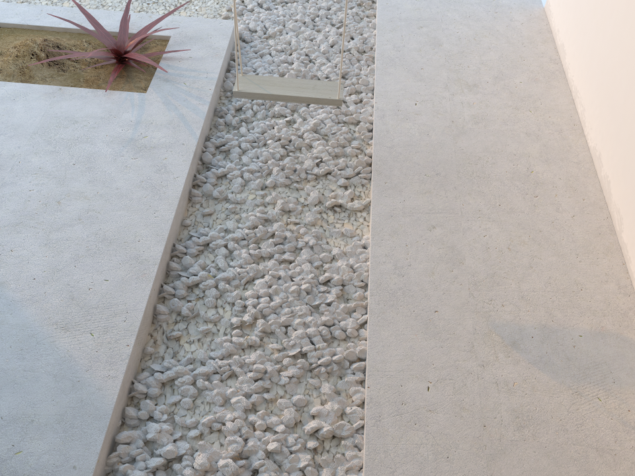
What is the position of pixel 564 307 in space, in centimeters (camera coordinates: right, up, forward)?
(98, -28, 230)

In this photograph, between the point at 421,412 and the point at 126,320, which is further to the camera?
the point at 126,320

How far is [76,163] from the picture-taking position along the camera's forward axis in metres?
2.65

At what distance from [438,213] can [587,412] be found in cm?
103

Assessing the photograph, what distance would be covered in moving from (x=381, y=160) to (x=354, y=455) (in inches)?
58.0

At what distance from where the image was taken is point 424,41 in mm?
3589

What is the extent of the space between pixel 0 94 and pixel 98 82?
1.54 ft

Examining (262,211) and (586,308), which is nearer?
(586,308)

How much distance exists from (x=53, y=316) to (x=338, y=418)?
1090 mm

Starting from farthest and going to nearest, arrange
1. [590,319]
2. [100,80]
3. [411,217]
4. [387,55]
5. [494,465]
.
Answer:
[387,55], [100,80], [411,217], [590,319], [494,465]

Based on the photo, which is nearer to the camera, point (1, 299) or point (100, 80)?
point (1, 299)

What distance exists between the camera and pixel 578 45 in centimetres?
328

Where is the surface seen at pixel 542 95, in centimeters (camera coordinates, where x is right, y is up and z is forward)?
(122, 77, 327)

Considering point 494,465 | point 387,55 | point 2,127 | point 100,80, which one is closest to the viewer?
point 494,465

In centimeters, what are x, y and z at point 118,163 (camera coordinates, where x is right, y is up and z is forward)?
(-90, 33, 267)

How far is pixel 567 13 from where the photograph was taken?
3.51 meters

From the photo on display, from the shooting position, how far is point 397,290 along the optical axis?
232cm

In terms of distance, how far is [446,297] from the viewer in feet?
7.58

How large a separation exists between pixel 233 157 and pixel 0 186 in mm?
1028

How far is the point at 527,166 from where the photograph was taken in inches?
113

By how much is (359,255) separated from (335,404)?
709 millimetres

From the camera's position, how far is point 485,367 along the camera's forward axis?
2.10m

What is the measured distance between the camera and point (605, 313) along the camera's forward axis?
90.0 inches
